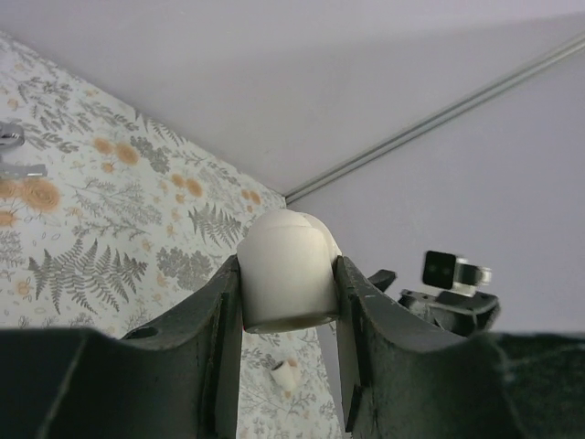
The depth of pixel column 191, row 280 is fifty-nine centimetres.
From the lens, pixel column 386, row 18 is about sixty-three centimetres away.
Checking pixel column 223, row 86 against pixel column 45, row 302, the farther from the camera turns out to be pixel column 223, row 86.
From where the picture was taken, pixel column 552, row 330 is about sixty-nine centimetres away.
